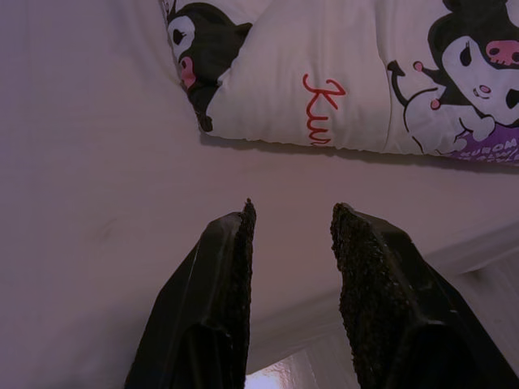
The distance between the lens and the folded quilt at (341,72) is 333 millimeters.
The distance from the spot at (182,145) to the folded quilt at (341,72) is 189 millimeters.
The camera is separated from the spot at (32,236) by 301 millimeters.
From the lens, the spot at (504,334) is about 820 millimeters away.
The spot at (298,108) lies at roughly 334 millimeters from the camera.
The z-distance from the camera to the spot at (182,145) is 371 millimeters.
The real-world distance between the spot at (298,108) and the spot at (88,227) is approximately 239 millimeters.
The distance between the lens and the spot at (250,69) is 330 millimeters.
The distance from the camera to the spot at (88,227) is 313 millimeters.
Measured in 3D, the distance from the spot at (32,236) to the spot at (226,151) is 209 millimeters.
